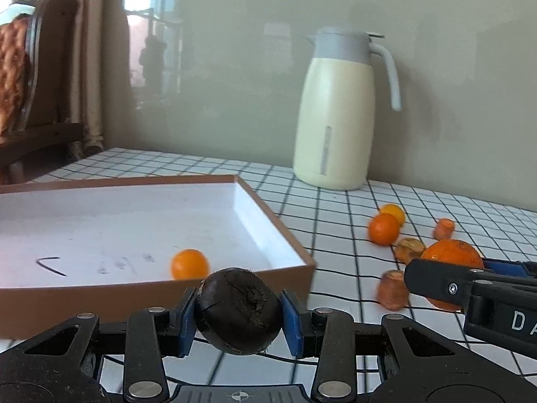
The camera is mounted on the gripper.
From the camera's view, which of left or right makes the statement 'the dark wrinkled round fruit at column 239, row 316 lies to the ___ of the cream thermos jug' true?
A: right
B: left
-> B
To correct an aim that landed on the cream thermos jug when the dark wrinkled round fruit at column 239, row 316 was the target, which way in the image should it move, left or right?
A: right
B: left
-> B
